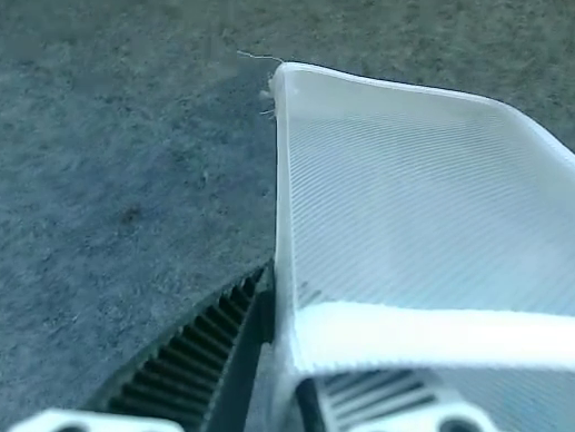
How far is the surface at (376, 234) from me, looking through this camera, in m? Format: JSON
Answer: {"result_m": 0.194}
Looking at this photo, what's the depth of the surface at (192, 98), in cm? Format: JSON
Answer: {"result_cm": 34.5}
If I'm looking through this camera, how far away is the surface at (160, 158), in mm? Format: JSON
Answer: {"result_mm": 329}
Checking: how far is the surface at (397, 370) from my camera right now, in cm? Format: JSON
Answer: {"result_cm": 8.9}
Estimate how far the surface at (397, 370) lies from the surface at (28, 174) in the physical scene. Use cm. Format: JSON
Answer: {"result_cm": 31.3}
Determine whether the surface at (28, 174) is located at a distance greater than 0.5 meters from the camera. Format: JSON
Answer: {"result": false}
